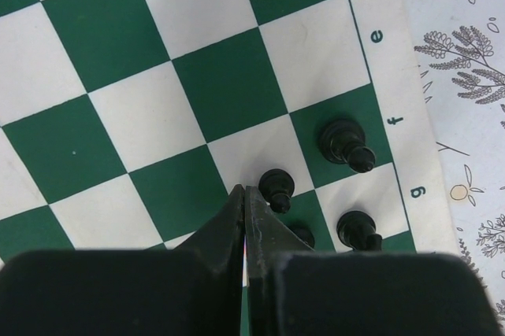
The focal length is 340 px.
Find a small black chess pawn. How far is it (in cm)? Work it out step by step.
Pixel: (357, 235)
Endpoints: (337, 230), (375, 230)
Apparent size = 375 − 337 = 38 px
True size ≈ 1.7 cm
Depth = focal length × true size / apparent size = 340 × 1.7 / 38 = 15.2 cm
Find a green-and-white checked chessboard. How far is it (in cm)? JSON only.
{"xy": [125, 82], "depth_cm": 13.7}
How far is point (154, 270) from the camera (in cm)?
3.3
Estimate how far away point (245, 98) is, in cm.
14.1
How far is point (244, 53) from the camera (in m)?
0.136
